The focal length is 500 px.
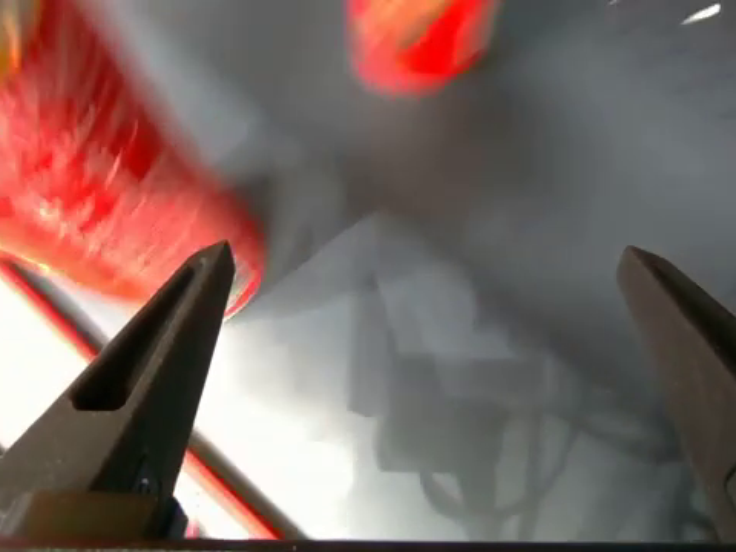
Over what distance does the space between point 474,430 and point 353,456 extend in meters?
0.067

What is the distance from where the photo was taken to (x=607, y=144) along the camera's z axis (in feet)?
0.958

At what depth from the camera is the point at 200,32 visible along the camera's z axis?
1.094 feet

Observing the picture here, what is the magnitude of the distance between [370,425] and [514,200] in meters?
0.157

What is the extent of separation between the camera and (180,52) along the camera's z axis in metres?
0.330

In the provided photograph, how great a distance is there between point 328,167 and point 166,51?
0.135m

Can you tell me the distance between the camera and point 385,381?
0.279m

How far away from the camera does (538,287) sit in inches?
11.40

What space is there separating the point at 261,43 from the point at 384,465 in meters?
0.270

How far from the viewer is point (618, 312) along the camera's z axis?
0.276m

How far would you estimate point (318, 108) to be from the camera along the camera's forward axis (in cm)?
31.3

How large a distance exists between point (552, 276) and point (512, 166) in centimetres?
7.2

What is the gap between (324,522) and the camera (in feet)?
0.821

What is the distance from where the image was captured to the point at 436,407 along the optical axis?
0.275 meters

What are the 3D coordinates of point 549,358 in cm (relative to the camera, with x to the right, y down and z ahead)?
(10.3, 4.7, 28.0)

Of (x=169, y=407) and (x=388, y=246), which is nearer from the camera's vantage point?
(x=169, y=407)

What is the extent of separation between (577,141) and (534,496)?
204 mm

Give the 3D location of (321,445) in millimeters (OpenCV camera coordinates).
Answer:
(-24, 89, 264)

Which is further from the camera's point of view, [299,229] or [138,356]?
[299,229]

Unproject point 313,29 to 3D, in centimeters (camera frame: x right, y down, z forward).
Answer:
(-3.5, -16.1, 32.8)
